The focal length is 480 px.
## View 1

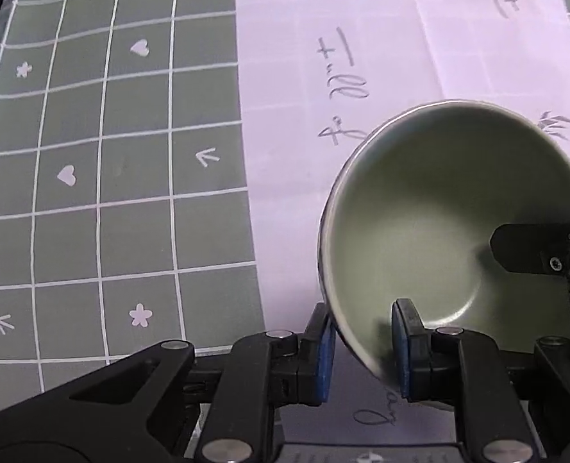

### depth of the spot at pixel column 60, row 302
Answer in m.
about 0.276 m

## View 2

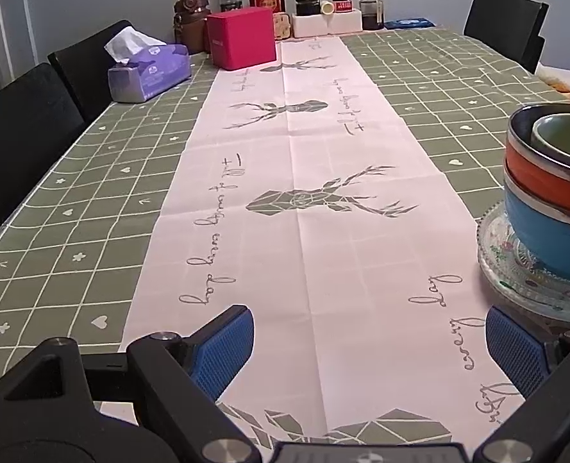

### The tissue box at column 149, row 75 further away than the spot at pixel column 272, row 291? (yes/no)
yes

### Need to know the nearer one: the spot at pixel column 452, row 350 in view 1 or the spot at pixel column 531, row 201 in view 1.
the spot at pixel column 452, row 350 in view 1

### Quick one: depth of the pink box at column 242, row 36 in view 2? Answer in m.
about 0.947 m

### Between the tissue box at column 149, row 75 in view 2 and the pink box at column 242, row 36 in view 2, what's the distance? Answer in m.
about 0.224 m

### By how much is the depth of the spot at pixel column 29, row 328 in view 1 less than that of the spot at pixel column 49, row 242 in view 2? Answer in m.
0.192 m

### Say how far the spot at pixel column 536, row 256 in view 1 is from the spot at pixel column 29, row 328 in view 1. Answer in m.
about 0.284 m

